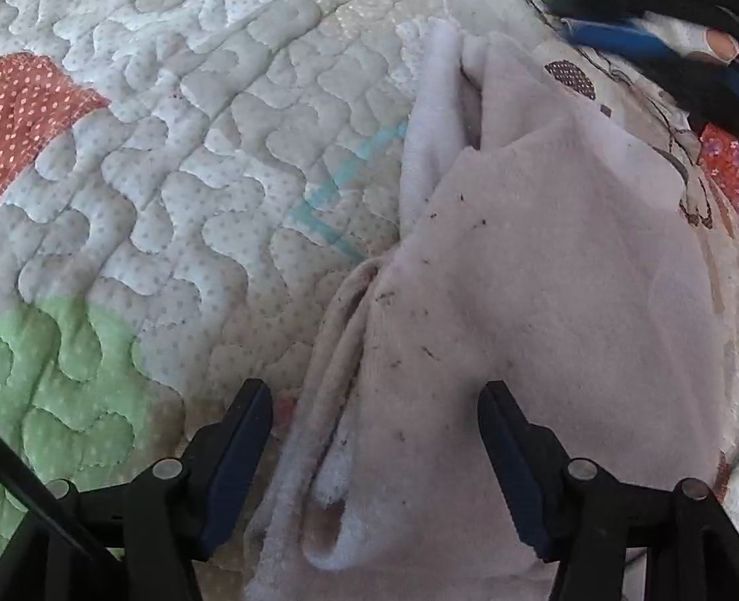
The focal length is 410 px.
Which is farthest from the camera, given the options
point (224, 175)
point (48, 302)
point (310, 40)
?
point (310, 40)

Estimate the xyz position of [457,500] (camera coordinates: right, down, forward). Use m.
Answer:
(0.026, 0.060, 0.109)

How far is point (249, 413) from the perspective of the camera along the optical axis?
97mm

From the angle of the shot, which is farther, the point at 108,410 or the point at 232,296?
the point at 232,296

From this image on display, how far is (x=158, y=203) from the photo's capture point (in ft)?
0.396

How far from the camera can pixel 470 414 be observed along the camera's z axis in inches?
4.63

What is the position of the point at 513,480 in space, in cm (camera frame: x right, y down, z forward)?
(3.3, 4.2, 8.4)

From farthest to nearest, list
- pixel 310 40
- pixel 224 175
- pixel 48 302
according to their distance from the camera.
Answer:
1. pixel 310 40
2. pixel 224 175
3. pixel 48 302

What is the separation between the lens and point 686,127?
32.7cm

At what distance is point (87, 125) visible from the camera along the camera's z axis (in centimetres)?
10.7

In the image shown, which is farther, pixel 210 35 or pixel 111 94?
pixel 210 35

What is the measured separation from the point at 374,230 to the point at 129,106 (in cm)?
10.7

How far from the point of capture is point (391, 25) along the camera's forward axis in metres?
0.195

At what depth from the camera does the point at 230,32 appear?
0.143 metres

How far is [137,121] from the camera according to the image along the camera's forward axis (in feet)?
0.389

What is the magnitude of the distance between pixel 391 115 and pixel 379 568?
0.603 feet

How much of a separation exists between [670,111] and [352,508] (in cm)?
47.4

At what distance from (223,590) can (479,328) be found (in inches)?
4.61

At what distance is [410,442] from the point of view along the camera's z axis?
108 millimetres

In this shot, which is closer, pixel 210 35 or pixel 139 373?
pixel 139 373

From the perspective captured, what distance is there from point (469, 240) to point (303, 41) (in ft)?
0.413

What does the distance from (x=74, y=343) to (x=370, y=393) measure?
0.088 meters

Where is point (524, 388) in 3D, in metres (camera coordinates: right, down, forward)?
(0.051, 0.030, 0.127)
